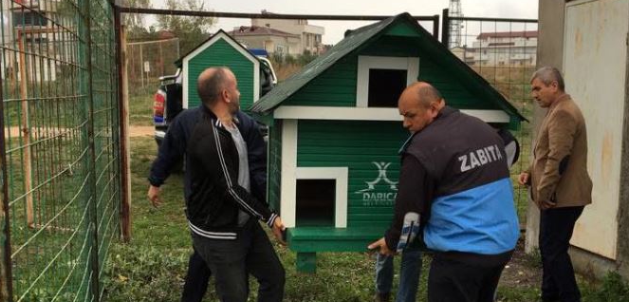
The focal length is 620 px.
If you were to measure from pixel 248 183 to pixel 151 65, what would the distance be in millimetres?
19007

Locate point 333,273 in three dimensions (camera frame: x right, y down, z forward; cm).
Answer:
(17, 108, 543)

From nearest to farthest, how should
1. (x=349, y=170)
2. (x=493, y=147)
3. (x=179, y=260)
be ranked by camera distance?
(x=493, y=147) < (x=349, y=170) < (x=179, y=260)

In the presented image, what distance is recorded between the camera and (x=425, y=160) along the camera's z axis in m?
2.91

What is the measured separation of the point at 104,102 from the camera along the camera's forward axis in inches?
197

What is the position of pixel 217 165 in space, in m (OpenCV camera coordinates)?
(-0.51, 0.08, 3.28)

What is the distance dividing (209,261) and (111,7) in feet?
10.2

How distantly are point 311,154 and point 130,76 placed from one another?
699 inches

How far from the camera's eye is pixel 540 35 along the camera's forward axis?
5925 mm

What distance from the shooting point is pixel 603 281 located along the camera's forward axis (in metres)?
4.80

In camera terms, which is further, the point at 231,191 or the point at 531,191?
the point at 531,191

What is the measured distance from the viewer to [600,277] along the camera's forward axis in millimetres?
5012

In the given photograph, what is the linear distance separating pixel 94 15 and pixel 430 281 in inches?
113

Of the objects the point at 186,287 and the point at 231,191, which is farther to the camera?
the point at 186,287

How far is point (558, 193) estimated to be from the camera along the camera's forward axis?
13.6 feet

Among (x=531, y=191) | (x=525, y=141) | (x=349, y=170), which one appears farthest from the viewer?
(x=525, y=141)

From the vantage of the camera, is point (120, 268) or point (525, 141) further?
point (525, 141)

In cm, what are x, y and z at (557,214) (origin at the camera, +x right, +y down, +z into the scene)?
(166, 43, 422)

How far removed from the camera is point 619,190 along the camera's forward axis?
4.77m

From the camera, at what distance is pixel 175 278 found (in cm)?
507

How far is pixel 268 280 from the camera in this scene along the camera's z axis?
3.65 metres

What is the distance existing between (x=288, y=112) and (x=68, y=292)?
147 centimetres

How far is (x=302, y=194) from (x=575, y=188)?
6.01 feet
